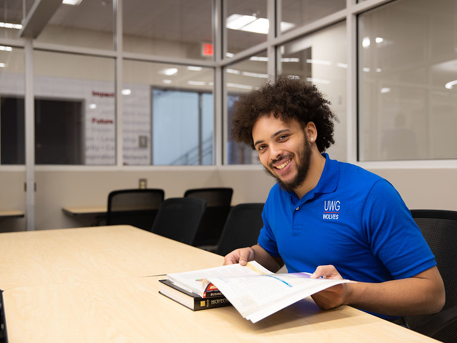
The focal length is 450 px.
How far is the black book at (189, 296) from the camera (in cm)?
116.6
